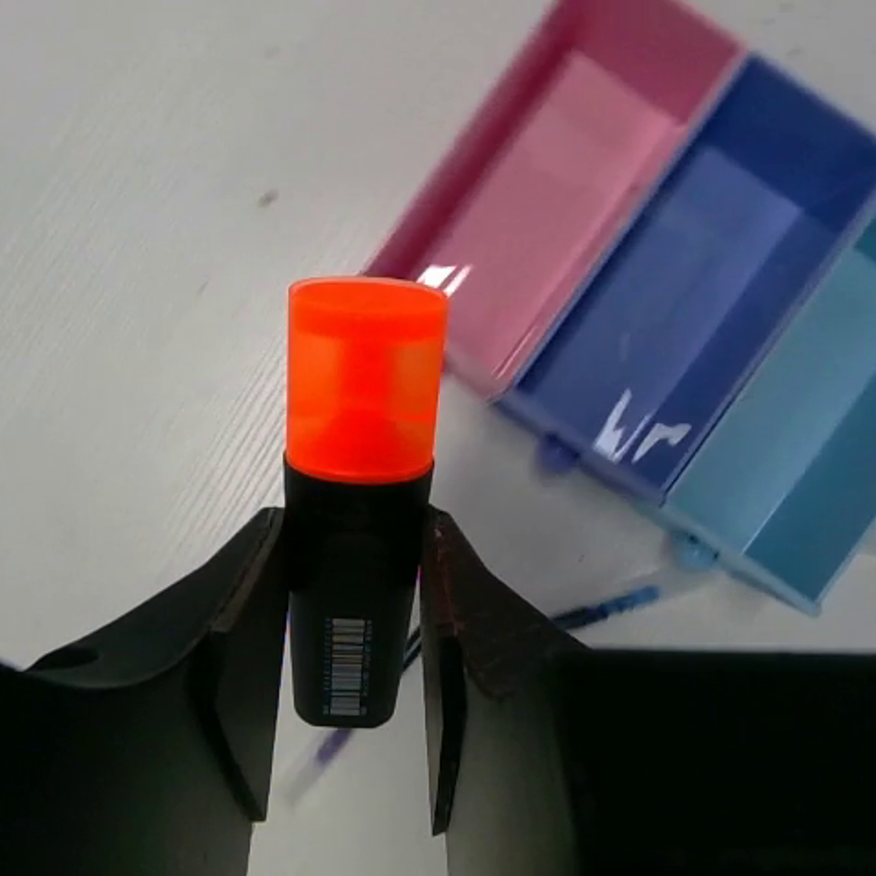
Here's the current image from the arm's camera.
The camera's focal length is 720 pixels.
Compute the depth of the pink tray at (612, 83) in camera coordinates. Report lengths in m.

0.344 m

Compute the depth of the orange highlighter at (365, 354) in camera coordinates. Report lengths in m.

0.117 m

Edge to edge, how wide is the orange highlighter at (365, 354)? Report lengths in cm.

2.6 cm

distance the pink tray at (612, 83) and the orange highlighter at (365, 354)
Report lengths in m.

0.301 m

